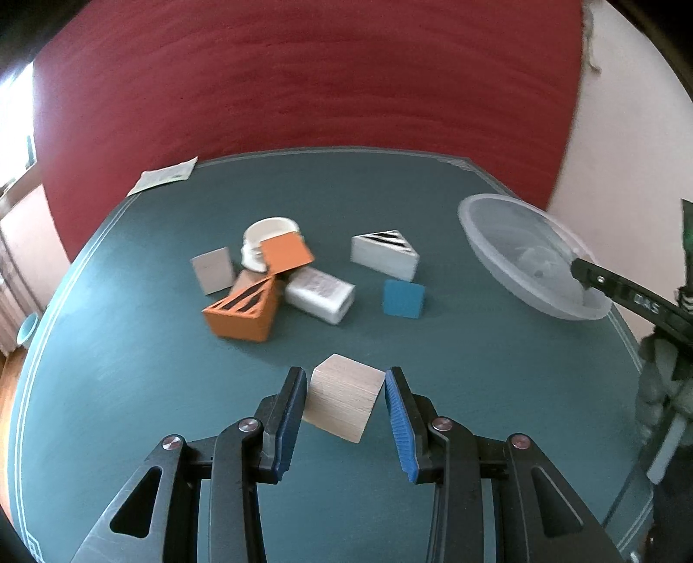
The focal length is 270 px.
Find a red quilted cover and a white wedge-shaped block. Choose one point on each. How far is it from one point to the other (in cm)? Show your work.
Red quilted cover: pixel (294, 79), depth ≈ 40.8 cm
White wedge-shaped block: pixel (386, 251), depth ≈ 21.3 cm
Gap in the image plane ≈ 45.2 cm
Depth gap = 40.8 − 21.3 = 19.5 cm
Total distance = √(gap in the image plane² + depth gap²) = √(45.2² + 19.5²) = 49.2 cm
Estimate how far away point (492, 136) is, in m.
0.554
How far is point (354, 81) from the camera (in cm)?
43.5
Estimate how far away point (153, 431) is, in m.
0.126
